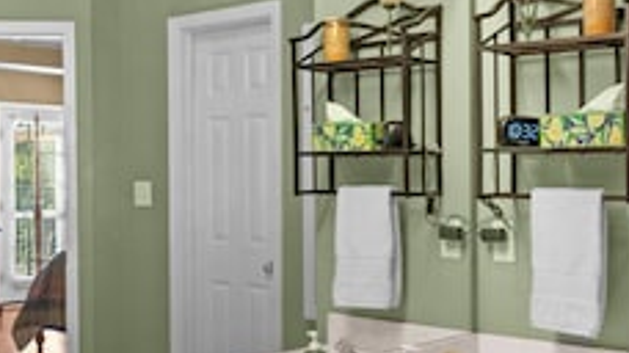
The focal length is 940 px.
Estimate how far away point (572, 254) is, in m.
2.344
